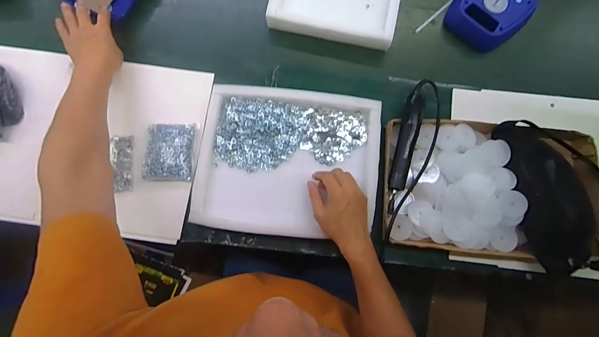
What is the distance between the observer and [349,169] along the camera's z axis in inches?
23.52

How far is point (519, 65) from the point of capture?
33.52 inches

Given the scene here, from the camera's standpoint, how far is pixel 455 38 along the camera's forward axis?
0.67 metres

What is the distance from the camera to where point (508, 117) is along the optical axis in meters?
0.59

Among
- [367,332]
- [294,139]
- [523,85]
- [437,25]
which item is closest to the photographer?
[367,332]

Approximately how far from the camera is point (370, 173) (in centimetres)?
57.8

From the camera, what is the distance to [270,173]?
23.72 inches

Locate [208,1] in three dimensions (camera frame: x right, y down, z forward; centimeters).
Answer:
(-21.1, -38.7, 68.1)

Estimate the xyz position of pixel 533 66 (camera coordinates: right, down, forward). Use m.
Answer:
(0.640, -0.279, 0.806)

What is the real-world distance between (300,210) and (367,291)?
19.1cm

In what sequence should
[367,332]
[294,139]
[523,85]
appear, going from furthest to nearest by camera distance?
[523,85], [294,139], [367,332]

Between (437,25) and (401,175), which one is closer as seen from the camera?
(401,175)

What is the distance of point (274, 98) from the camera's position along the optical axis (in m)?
0.62

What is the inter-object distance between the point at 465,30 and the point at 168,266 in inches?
40.67

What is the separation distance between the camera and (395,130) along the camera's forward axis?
0.59m

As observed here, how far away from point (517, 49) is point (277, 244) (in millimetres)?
893

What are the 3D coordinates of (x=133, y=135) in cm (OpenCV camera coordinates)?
(-35.2, -7.0, 62.5)

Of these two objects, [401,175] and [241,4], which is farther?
[241,4]

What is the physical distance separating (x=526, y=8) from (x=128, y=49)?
86.7 cm

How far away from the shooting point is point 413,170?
1.964 feet

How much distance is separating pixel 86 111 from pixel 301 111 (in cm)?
37.9

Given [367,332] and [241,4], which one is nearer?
[367,332]

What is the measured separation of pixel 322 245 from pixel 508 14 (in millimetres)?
633
